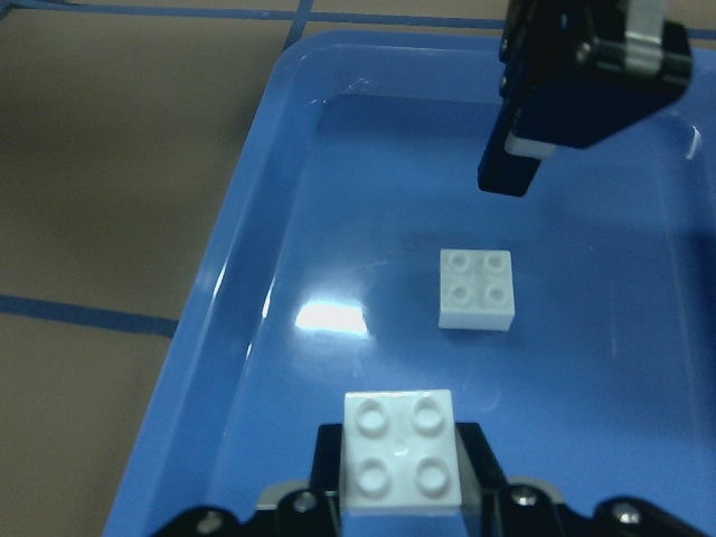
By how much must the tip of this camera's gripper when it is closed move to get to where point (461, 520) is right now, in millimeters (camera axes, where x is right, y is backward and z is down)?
(28, -43, 41)

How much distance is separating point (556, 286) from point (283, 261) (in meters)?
0.135

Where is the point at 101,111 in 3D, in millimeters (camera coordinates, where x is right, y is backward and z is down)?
(-168, -337, -102)

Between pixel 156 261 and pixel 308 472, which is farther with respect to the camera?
pixel 156 261

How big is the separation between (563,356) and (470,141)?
13.1 centimetres

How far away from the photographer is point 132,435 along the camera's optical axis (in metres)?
0.234

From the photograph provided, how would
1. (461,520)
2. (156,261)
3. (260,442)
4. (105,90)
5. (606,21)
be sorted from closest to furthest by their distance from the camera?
(606,21), (461,520), (260,442), (156,261), (105,90)

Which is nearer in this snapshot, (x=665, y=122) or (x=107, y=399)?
(x=107, y=399)

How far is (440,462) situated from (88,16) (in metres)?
0.412

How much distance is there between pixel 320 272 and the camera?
10.39 inches

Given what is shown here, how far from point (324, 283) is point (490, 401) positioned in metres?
0.096

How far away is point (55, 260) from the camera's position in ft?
0.930

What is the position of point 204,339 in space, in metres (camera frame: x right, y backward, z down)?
(-0.067, -0.222, 0.030)

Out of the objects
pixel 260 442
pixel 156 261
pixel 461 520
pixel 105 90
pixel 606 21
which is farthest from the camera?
pixel 105 90

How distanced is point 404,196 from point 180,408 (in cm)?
15.4

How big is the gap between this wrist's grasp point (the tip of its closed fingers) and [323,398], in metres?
0.078

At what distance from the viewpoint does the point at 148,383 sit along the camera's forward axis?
245 mm

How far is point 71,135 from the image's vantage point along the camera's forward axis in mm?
328

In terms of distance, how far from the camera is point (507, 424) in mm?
220

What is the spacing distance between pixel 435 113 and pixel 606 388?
177mm

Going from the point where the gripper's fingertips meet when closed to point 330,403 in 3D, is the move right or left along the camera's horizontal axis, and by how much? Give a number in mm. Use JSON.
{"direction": "left", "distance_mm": 25}

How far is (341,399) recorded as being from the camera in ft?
0.760

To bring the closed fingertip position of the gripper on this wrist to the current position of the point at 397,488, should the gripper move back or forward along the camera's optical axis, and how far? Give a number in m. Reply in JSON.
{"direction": "back", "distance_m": 0.023}

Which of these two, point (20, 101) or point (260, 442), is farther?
point (20, 101)

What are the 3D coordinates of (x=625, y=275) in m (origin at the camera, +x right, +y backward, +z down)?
(0.127, -0.248, 0.003)

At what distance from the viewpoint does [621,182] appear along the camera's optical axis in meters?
0.274

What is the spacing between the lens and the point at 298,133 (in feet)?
0.976
